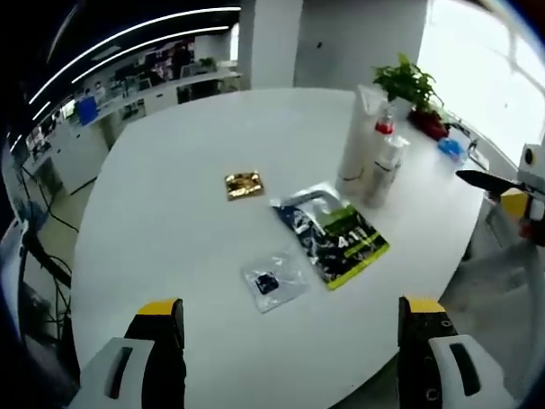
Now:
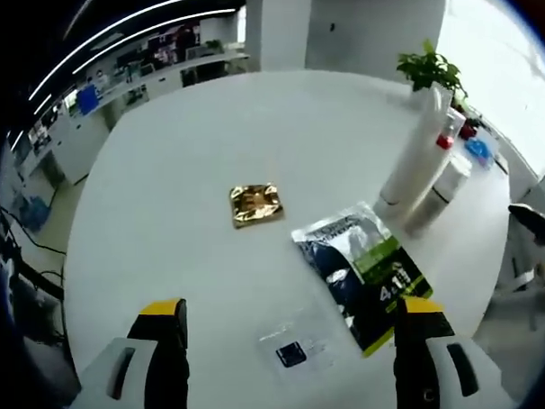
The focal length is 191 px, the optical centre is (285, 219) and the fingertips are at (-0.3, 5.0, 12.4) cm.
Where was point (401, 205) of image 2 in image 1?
[355, 181]
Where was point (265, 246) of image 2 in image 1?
[250, 210]
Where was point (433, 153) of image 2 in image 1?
[374, 138]
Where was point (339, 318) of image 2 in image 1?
[306, 258]
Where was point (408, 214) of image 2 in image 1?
[362, 189]
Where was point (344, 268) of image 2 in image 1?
[309, 223]
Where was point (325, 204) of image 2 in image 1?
[296, 184]
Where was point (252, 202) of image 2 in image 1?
[242, 184]
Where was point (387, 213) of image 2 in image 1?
[346, 190]
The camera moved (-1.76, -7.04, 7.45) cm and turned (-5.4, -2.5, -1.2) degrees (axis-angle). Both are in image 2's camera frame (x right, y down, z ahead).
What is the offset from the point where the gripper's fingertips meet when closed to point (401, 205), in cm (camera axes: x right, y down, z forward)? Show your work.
In image 1: (355, 181)
Lens distortion: large, but it mostly cancels out here
With the camera's turn undone = (355, 181) rotated by (5.4, 2.5, 1.2) degrees = (367, 163)
Parallax in y = 163 − 205 = -42 px
Pixels from centre = 163 − 219 = -56 px
Depth = (focal length × move down − pixels from centre × move ahead) ÷ parallax = (191 × (-7.04) − (-56) × 7.45) ÷ (-42) = (-1344.64 − (-417.2)) ÷ (-42) = -927.44 ÷ (-42) = 22.1 cm
Right of the camera ≈ 15.6 cm
Down from the camera ≈ -1.8 cm
Offset = (right, down, depth) − fingertips = (15.6, -1.8, 22.1) − (-0.3, 5.0, 12.4) = (15.9, -6.8, 9.7) cm
Between the fingers? no
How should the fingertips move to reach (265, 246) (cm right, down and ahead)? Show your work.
In image 1: (250, 210)
Lens distortion: small
With the camera's turn undone = (250, 210) rotated by (5.4, 2.5, 1.2) degrees = (259, 191)
Parallax in y = 191 − 246 = -55 px
Pixels from centre = 191 − 219 = -28 px
Depth = (focal length × move down − pixels from centre × move ahead) ÷ parallax = (191 × (-7.04) − (-28) × 7.45) ÷ (-55) = (-1344.64 − (-208.6)) ÷ (-55) = -1136.04 ÷ (-55) = 20.7 cm
Right of the camera = (x − centre x) × depth ÷ focal length = (265 − 285) × 20.7 ÷ 191 = -2.2 cm
Down from the camera = (y − centre y) × depth ÷ focal length = (246 − 219) × 20.7 ÷ 191 = 2.9 cm
Offset = (right, down, depth) − fingertips = (-2.2, 2.9, 20.7) − (-0.3, 5.0, 12.4) = (-1.9, -2.1, 8.3) cm
Between the fingers? no
